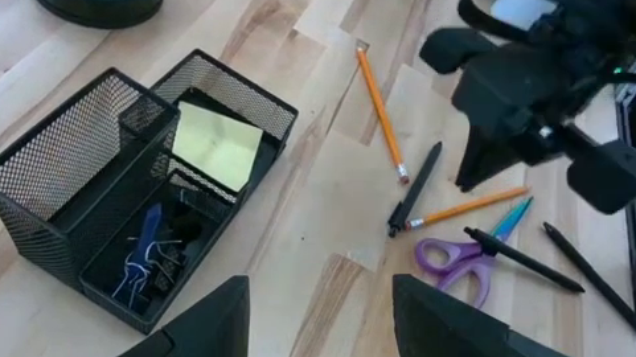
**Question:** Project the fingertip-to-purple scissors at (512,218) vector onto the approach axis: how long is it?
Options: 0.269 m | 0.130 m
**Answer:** 0.269 m

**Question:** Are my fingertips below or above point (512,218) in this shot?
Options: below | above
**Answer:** below

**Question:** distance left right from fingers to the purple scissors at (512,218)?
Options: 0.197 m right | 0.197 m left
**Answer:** 0.197 m right

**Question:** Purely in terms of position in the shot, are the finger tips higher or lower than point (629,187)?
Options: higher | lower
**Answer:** lower

